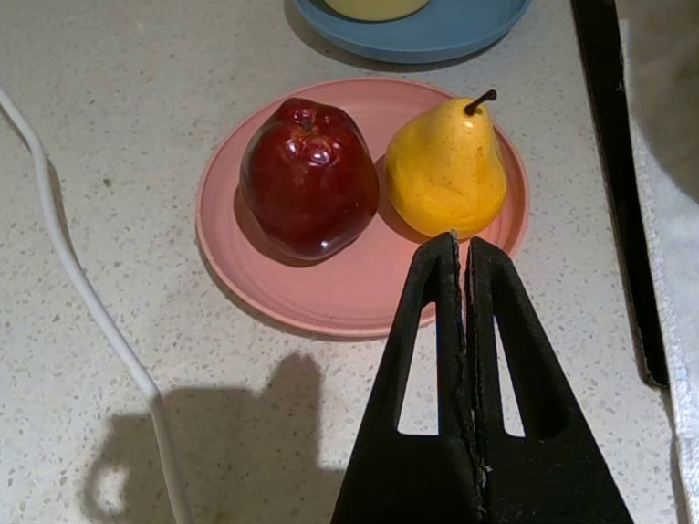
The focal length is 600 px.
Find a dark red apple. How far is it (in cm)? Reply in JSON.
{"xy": [307, 167], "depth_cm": 27.8}
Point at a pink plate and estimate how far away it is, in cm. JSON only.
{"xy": [332, 297], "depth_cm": 32.3}
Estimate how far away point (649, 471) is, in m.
0.285
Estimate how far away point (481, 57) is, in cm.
45.2
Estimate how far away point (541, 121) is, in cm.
41.7
